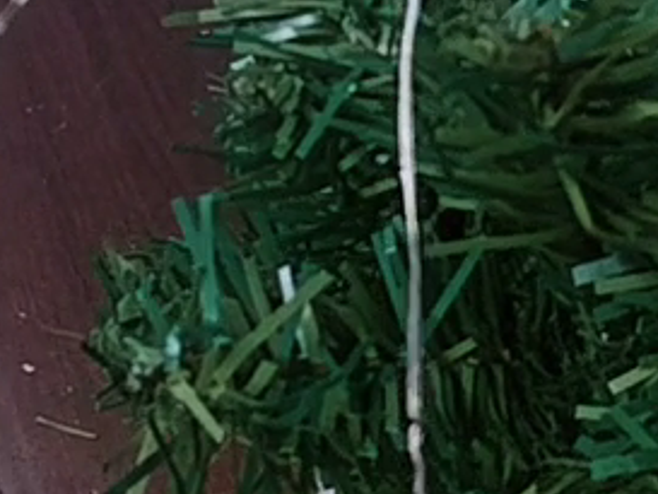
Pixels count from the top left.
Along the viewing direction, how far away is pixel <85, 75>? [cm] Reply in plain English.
The range from the camera to pixel <85, 75> is 39.0 cm.

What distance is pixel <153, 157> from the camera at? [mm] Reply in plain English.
The distance between the lens and pixel <153, 157> is 370 mm.

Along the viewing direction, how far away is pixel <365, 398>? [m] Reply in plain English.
Relative to the camera, pixel <365, 398> sits at a depth of 0.110 m.

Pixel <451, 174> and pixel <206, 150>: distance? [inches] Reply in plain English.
A straight line from pixel <451, 174> to pixel <206, 150> would be 10.7 in long.

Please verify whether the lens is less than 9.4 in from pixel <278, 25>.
Yes.

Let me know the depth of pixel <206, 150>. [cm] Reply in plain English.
The z-distance from the camera to pixel <206, 150> is 36.7 cm.

